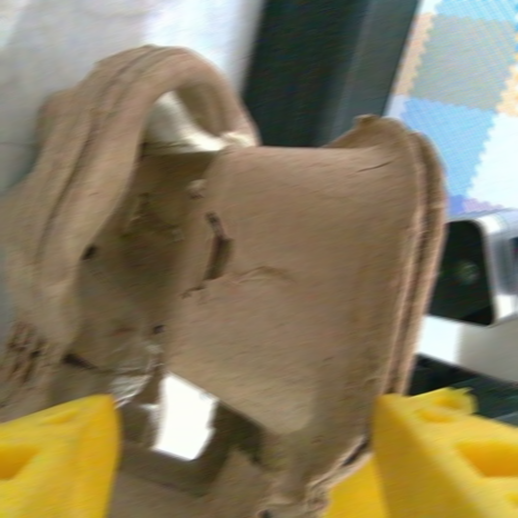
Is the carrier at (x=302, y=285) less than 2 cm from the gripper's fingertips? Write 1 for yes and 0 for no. 0
